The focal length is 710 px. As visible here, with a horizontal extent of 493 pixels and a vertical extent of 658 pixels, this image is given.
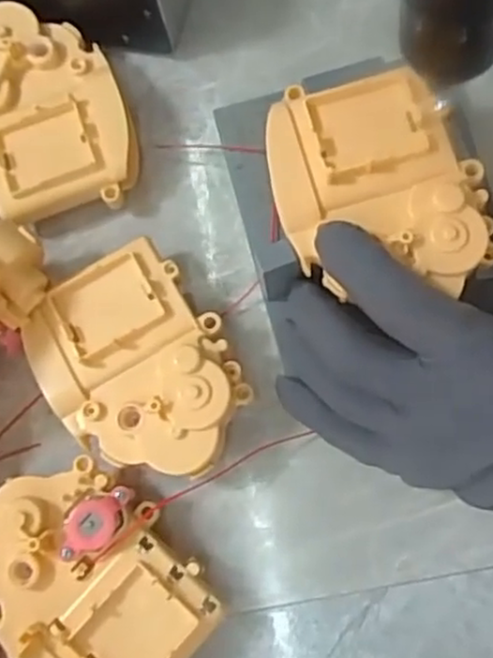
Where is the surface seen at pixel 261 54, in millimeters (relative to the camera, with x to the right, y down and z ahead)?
(7, -133, 346)

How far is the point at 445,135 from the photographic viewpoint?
0.880 feet

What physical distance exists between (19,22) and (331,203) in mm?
173

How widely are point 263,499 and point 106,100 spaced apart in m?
0.187

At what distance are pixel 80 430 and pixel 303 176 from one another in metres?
0.134

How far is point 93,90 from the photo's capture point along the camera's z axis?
0.317m

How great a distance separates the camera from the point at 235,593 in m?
0.292

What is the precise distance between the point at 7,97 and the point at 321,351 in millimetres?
185

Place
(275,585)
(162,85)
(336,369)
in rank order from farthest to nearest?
(162,85) > (275,585) > (336,369)

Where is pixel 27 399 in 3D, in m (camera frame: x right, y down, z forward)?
(-0.099, 0.032, 0.320)

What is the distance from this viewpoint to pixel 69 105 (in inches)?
12.38

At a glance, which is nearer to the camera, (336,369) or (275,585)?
(336,369)

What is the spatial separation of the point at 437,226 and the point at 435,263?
1.3 cm

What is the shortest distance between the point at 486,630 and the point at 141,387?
0.167 m

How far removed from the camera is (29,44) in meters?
0.321

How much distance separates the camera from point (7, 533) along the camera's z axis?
27.1 cm

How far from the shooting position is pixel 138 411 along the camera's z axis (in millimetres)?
282

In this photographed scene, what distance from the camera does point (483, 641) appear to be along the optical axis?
0.278 metres

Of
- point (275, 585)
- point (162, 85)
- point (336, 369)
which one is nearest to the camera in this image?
point (336, 369)

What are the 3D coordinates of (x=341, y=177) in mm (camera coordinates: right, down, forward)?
(36, -57, 266)

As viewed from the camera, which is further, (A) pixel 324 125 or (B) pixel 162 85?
(B) pixel 162 85

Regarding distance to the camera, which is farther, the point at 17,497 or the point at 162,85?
the point at 162,85

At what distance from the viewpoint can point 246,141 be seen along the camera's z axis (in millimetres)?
326
